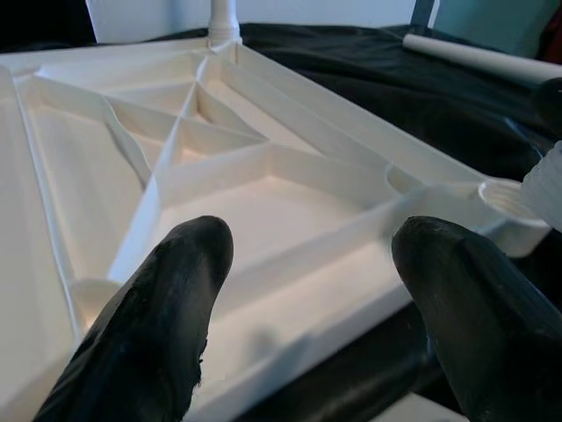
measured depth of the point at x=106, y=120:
11.4 inches
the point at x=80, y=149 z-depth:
10.2 inches
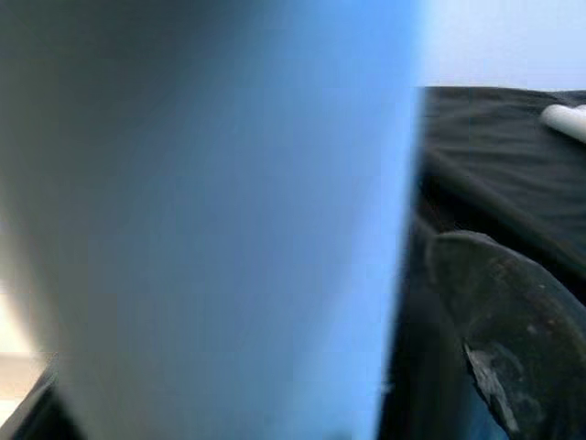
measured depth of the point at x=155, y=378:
3.7 inches
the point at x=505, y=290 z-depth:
2.8 inches
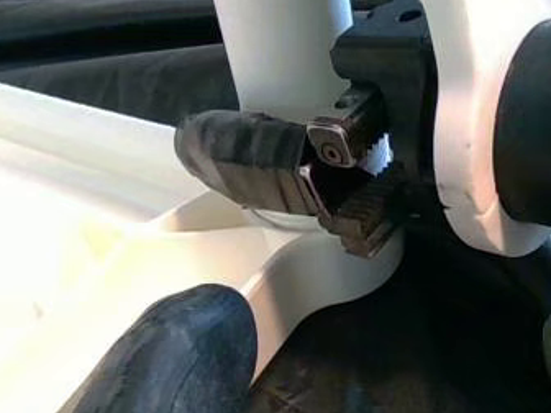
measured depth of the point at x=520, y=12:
5.0 inches
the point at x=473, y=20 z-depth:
4.7 inches
